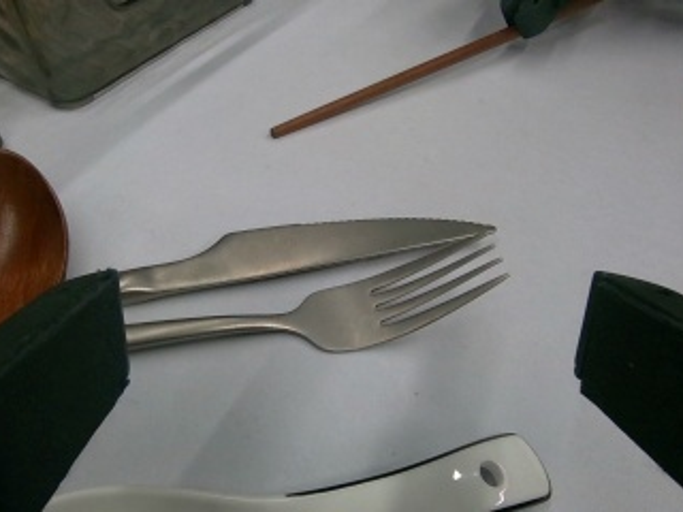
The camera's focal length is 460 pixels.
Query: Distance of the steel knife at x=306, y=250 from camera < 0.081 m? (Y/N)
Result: N
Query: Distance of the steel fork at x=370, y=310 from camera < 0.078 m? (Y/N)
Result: N
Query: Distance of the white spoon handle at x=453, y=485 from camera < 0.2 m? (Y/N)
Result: Y
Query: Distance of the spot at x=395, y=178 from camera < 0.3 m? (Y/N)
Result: Y
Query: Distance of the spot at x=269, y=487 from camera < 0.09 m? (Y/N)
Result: N
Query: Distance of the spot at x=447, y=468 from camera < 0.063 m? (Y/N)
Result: N
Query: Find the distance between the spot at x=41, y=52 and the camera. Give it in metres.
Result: 0.174 m
